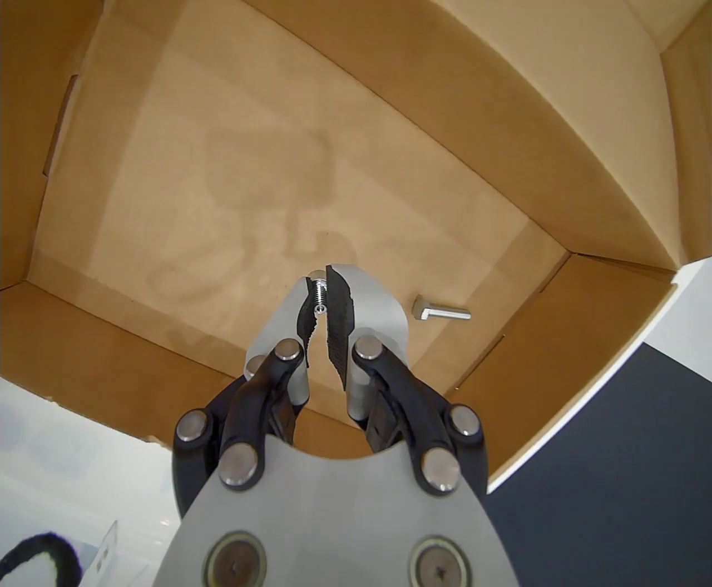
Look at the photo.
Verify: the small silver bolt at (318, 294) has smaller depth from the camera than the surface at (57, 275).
Yes.
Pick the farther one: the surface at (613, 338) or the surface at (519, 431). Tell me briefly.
I'd go with the surface at (519, 431).
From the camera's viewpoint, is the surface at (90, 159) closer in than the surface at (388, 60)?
No.
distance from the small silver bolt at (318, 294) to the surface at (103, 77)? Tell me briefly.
roughly 15.9 cm
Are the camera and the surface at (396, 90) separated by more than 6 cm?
Yes.
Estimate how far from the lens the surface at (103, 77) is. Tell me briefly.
Somewhere near 12.9 cm.
